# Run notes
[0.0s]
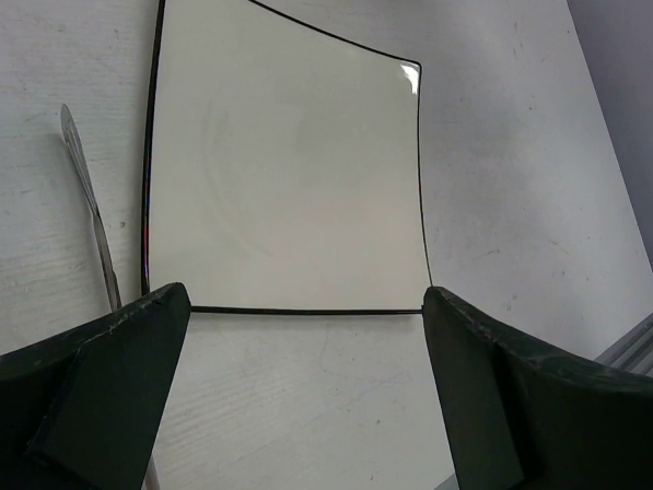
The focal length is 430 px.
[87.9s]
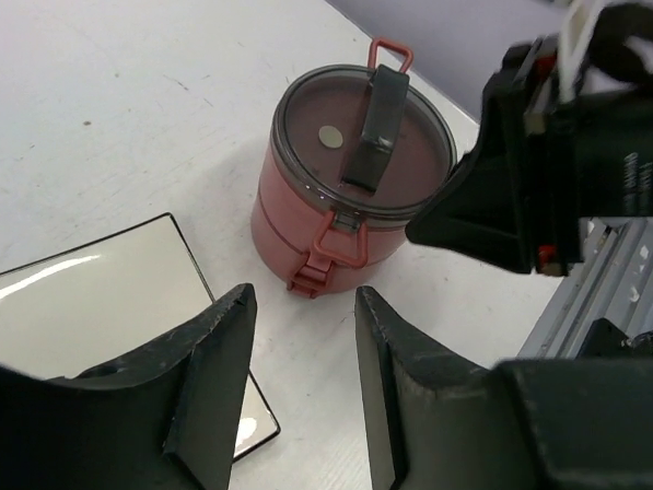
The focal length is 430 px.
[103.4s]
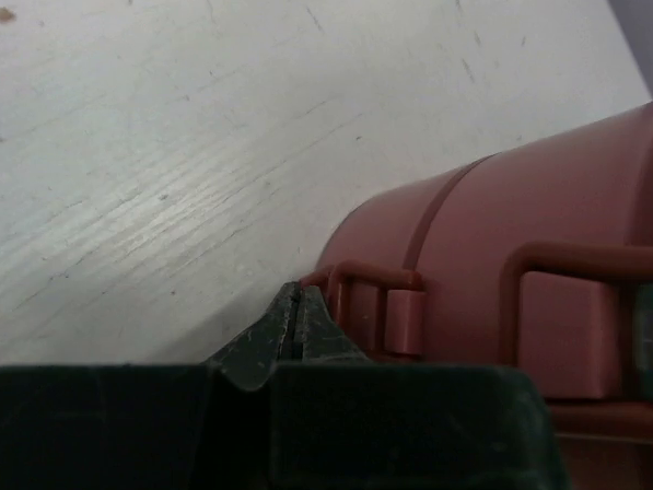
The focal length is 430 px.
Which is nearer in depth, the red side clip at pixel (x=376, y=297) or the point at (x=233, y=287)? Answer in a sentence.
The red side clip at pixel (x=376, y=297) is closer to the camera.
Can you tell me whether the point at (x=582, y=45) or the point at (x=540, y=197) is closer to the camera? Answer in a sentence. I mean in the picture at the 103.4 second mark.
The closer one is the point at (x=540, y=197).
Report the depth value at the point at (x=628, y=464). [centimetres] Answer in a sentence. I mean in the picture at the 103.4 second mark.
It's 8 cm away.
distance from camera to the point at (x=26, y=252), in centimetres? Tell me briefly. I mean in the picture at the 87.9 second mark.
About 36 cm.
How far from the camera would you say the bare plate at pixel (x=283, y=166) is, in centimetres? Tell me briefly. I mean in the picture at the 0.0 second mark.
About 29 cm from the camera.
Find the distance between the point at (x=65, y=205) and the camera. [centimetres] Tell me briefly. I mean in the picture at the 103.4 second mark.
15 cm.
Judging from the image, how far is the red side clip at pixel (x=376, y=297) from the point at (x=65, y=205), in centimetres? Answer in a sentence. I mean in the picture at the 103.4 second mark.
I'd say 11 cm.
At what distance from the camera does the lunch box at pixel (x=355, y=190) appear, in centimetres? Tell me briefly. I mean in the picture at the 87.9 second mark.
Close to 29 cm.
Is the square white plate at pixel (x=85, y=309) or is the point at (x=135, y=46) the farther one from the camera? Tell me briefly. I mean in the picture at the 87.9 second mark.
the point at (x=135, y=46)
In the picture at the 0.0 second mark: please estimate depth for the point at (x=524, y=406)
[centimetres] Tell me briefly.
About 8 cm from the camera.
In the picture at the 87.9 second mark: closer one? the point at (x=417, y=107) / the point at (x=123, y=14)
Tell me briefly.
Closer: the point at (x=417, y=107)
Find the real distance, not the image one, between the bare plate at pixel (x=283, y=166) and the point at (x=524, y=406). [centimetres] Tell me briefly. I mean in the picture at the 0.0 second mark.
Best guess: 24 cm.
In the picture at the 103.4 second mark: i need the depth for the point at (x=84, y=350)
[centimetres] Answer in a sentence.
Its depth is about 15 cm.
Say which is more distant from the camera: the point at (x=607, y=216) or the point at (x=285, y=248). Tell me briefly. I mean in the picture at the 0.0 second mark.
Probably the point at (x=607, y=216).
